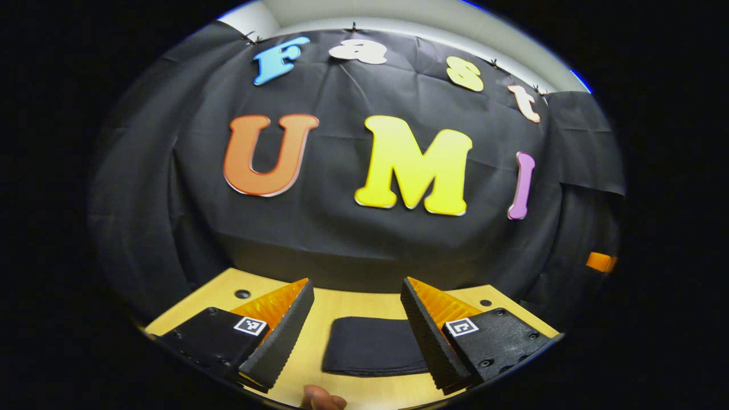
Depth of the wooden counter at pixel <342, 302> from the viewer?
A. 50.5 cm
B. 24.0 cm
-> A
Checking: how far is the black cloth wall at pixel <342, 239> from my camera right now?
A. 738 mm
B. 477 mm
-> B
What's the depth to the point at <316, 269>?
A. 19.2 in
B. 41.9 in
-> A
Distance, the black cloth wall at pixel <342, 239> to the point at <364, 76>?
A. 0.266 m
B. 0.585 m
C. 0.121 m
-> B
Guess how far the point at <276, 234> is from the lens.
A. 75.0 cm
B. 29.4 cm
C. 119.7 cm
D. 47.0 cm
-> D
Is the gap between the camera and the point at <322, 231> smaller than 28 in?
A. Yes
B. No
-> A
